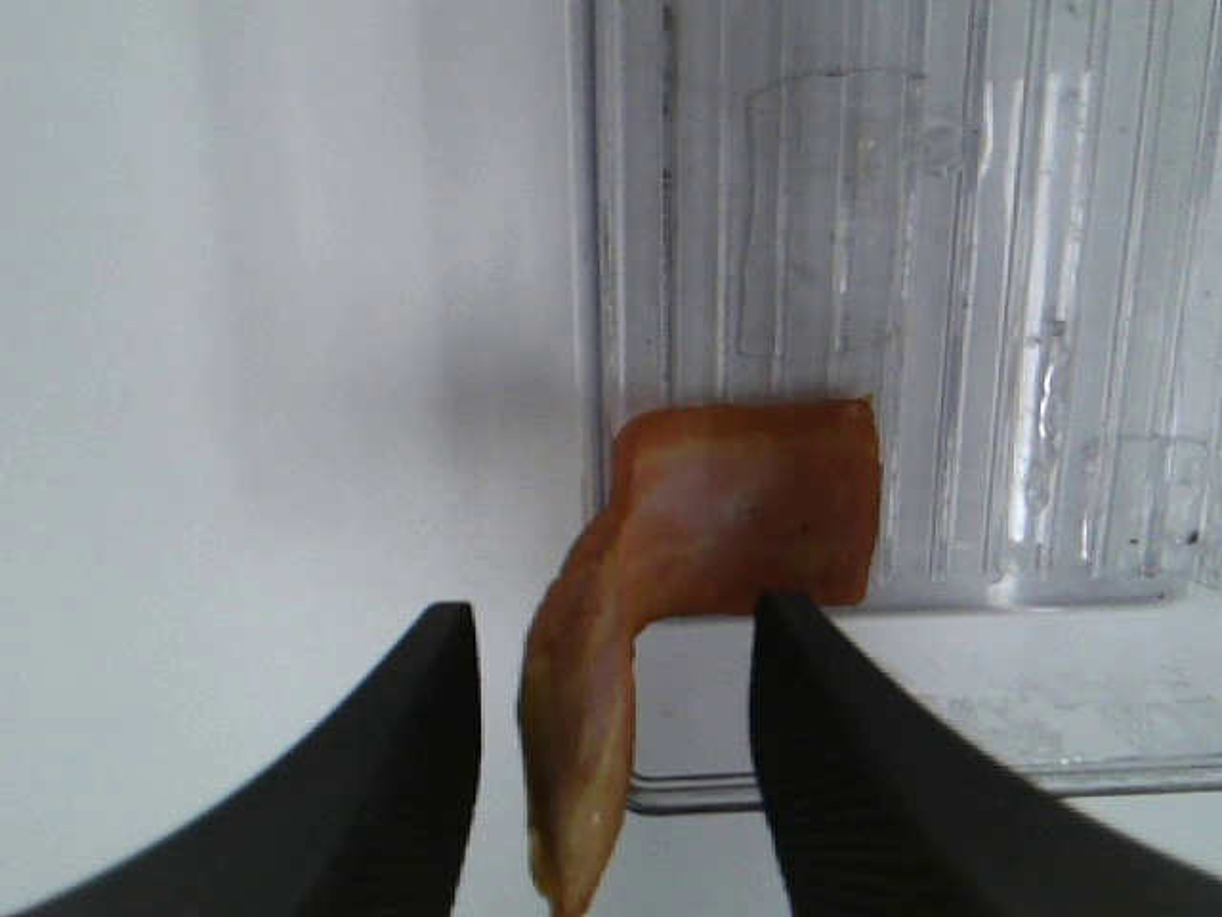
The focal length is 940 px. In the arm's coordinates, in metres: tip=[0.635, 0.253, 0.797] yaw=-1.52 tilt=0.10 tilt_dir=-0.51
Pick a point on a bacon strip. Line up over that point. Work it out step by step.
Bacon strip: at (707, 535)
Spot straight below the gripper: (606, 664)
Offset right in the picture ≈ 0.025 m
Offset up in the picture ≈ -0.009 m (measured in the arm's xy plane; from this camera angle, the point appears above the landing spot)
Picture right, in the arm's axes = (cos(yaw), sin(yaw)) = (cos(-1.52), sin(-1.52)) = (0.051, -0.999)
Picture up, in the arm's axes = (-sin(yaw), cos(yaw)) = (0.999, 0.051)
Move = offset right * picture right + offset up * picture up = 0.025 * (0.051, -0.999) + (-0.009) * (0.999, 0.051) = (-0.008, -0.025) m
Target = tip + move = (0.635, 0.253) + (-0.008, -0.025) = (0.627, 0.228) m
Distance to move = sqrt((-0.008)^2 + (-0.025)^2) = 0.026 m
Lined up before moving (within 0.02 m)? 0.026 >= 0.02, so no
